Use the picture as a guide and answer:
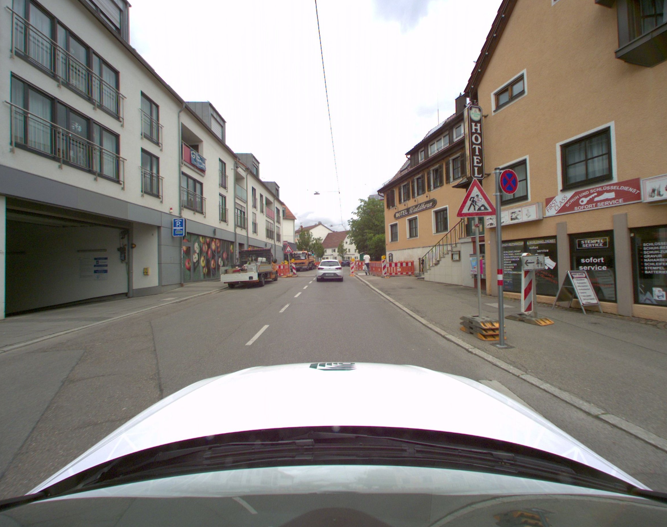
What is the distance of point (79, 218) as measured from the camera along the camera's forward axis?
11564mm

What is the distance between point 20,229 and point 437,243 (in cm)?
2377

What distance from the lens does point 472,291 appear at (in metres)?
11.2

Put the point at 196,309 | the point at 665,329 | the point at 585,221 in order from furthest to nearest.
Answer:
1. the point at 196,309
2. the point at 585,221
3. the point at 665,329

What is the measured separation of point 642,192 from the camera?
20.1 feet

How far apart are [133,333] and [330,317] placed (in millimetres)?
4472

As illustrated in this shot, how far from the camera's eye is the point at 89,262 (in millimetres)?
14582

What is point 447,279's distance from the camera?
1454 centimetres

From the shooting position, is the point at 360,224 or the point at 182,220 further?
the point at 360,224

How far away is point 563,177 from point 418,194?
1228 centimetres

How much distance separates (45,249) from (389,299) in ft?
59.8

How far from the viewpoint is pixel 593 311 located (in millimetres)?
7029

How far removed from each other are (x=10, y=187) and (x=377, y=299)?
1171 centimetres

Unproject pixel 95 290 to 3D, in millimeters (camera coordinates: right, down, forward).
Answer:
(-12686, 1430, 14549)

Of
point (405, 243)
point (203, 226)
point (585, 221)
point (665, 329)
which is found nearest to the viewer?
point (665, 329)

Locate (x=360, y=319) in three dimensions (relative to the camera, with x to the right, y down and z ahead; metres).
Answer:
(0.67, 1.36, 6.96)

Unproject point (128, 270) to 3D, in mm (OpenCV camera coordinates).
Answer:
(-10828, 331, 14413)

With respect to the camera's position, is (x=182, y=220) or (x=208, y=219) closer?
(x=182, y=220)

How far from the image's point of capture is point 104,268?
14513mm

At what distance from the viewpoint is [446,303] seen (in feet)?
28.2

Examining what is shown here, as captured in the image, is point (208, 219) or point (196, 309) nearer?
point (196, 309)

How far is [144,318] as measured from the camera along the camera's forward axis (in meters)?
7.80

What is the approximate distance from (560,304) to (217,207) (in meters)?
21.1
